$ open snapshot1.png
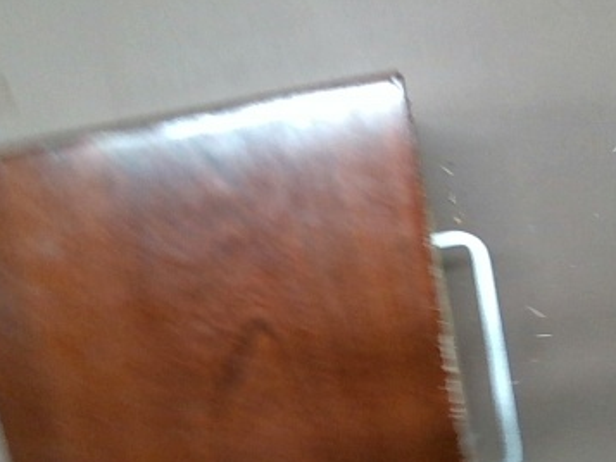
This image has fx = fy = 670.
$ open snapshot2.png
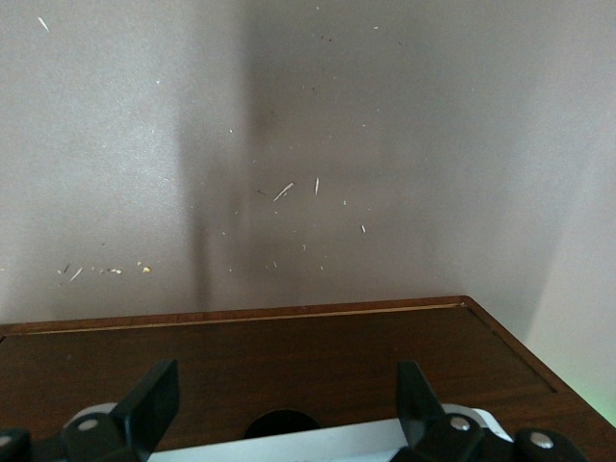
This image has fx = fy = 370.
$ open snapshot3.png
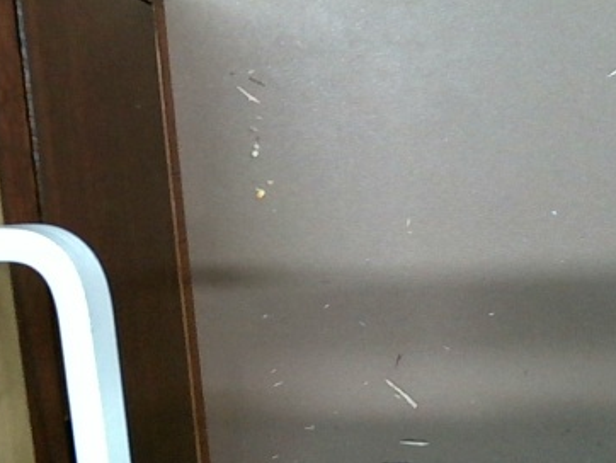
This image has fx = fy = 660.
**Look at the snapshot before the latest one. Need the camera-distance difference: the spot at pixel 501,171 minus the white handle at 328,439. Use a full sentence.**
Relative to the white handle at 328,439, the spot at pixel 501,171 is further back by 13.2 cm.

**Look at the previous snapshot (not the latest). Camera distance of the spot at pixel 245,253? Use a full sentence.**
The estimated depth of the spot at pixel 245,253 from the camera is 25.7 cm.

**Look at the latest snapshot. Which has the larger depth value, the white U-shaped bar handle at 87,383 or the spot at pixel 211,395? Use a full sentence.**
From the camera's viewpoint, the farther of the white U-shaped bar handle at 87,383 and the spot at pixel 211,395 is the spot at pixel 211,395.

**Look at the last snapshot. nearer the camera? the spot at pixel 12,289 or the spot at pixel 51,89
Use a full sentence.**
Measured from the camera, the closer of the spot at pixel 12,289 and the spot at pixel 51,89 is the spot at pixel 12,289.

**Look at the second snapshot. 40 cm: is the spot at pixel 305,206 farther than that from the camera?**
no

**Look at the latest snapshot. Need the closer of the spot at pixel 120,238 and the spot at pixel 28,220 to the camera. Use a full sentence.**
The nearer to the camera, of the spot at pixel 120,238 and the spot at pixel 28,220, is the spot at pixel 28,220.

